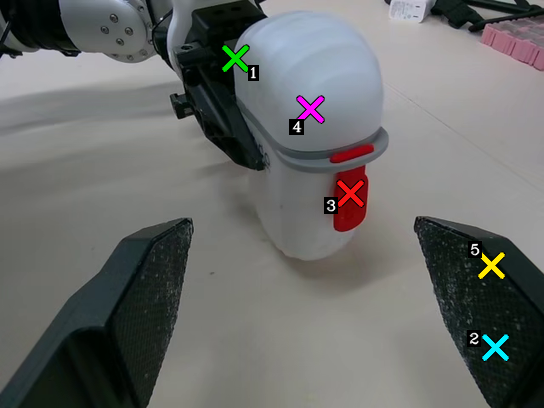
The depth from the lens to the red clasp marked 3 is 14 cm.
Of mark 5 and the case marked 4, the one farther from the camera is the case marked 4.
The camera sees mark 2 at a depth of 7 cm.
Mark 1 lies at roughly 14 cm from the camera.
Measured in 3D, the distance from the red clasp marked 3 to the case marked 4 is 4 cm.
